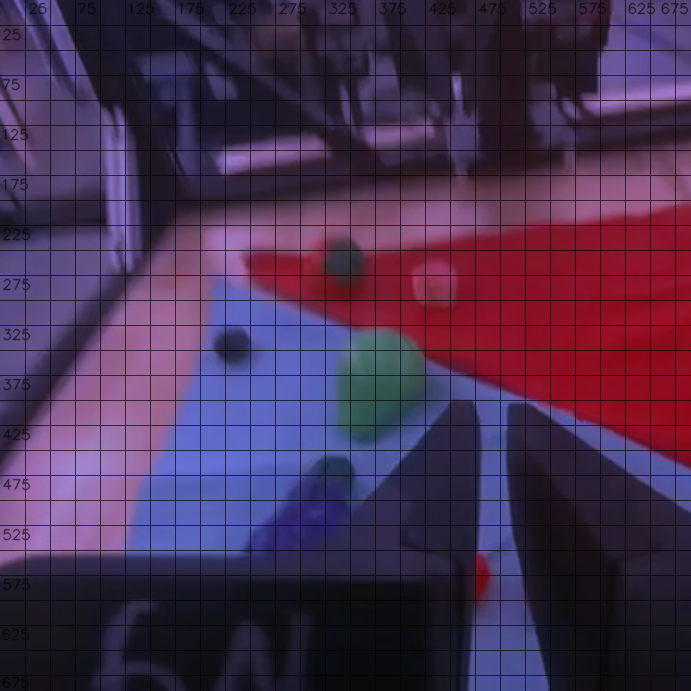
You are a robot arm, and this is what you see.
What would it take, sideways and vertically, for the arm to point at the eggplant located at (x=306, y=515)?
left 6.3 cm and down 10.5 cm
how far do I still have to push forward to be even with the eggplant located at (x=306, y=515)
roughly 12.5 cm
